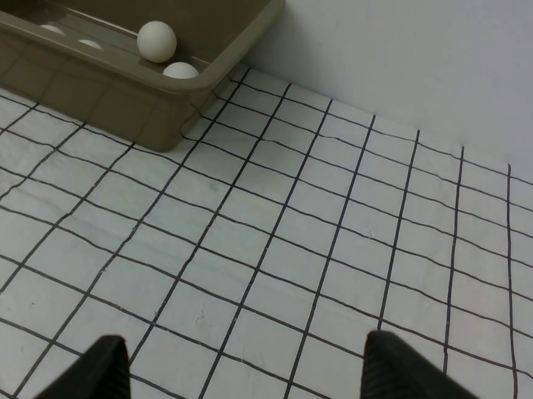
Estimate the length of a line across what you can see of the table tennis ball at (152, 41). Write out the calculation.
Actual span ≈ 4.0 cm
Edge pixels: (136, 41), (176, 41)
Span in pixels = 176 - 136 = 40 px
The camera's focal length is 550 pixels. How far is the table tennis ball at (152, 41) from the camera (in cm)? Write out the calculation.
Depth = focal length * actual span / span in pixels = 550 * 4.0 / 40 = 55.0 cm
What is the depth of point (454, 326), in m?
0.407
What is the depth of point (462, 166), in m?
0.556
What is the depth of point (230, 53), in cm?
44.6
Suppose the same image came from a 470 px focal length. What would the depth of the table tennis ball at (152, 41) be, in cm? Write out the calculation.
Depth = focal length * actual span / span in pixels = 470 * 4.0 / 40 = 47.0 cm
